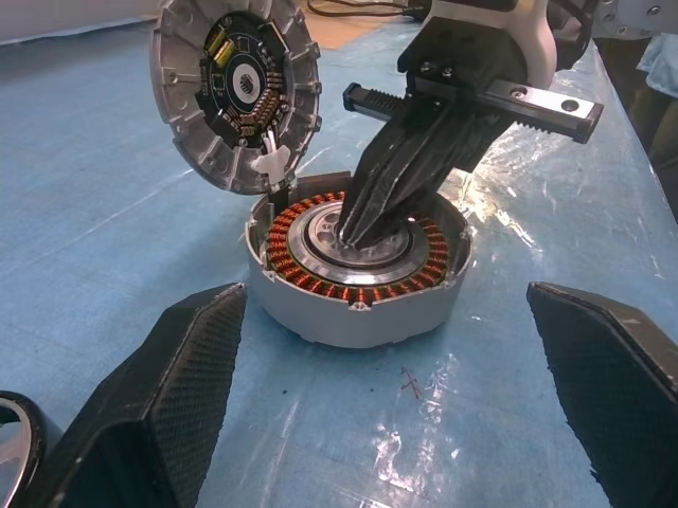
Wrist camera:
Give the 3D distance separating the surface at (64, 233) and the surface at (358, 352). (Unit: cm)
17.1 cm
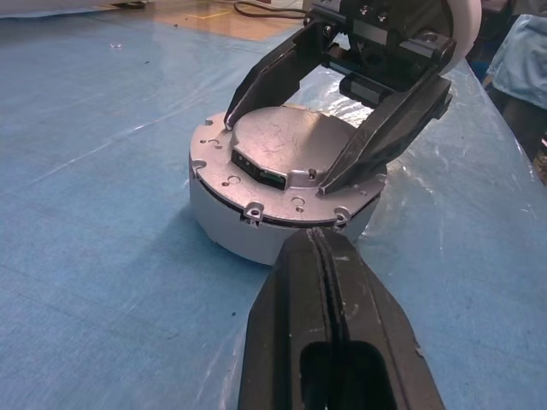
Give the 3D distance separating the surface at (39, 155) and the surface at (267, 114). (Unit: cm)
15.4 cm
